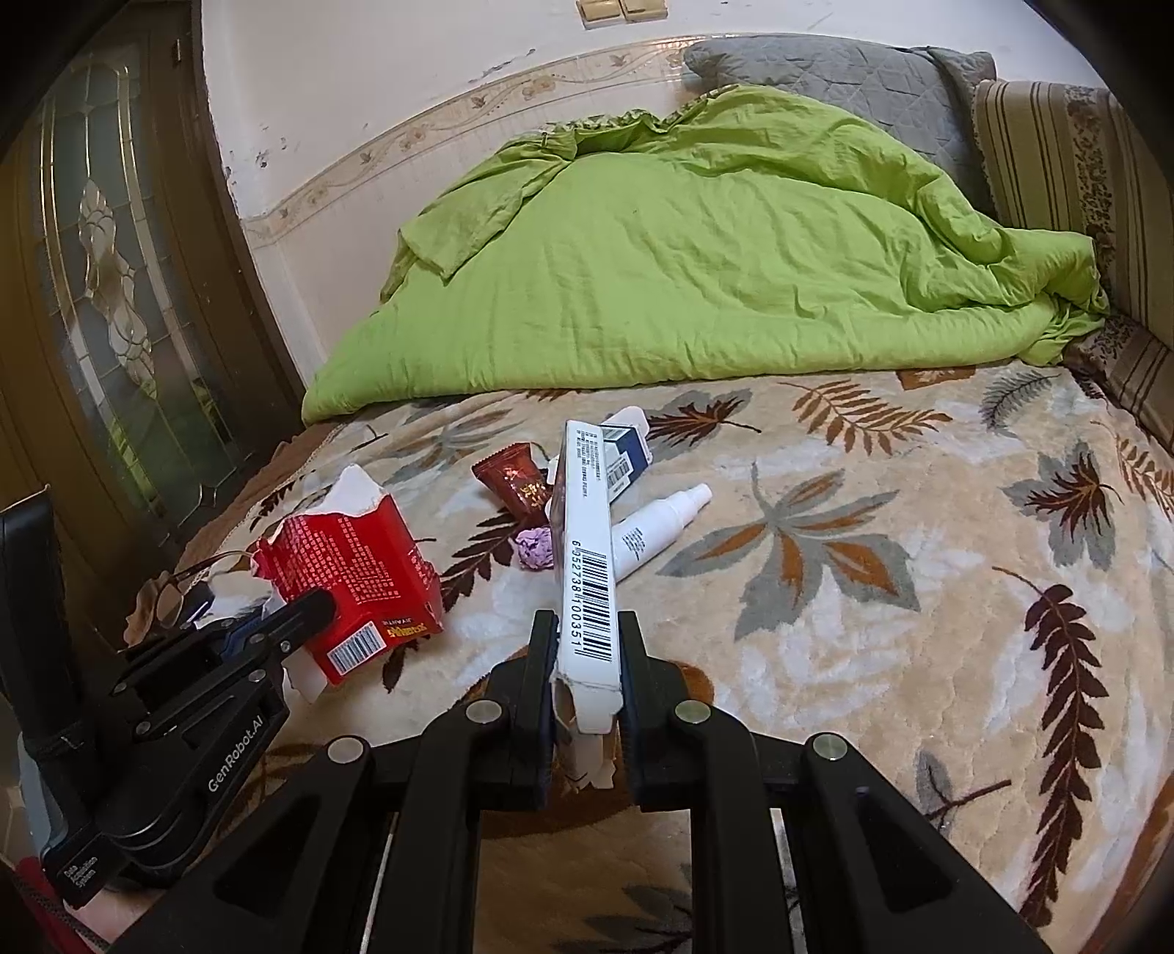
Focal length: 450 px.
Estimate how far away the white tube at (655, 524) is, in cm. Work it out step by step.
Real size ≈ 2.8 cm
Endpoints: (643, 507), (669, 544)
Size in pixels = √((669 − 643)² + (544 − 507)²) = 45 px
Depth = focal length × real size / size in pixels = 450 × 2.8 / 45 = 28.0 cm
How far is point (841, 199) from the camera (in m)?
0.450
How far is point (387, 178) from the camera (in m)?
0.752
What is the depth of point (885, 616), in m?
0.192
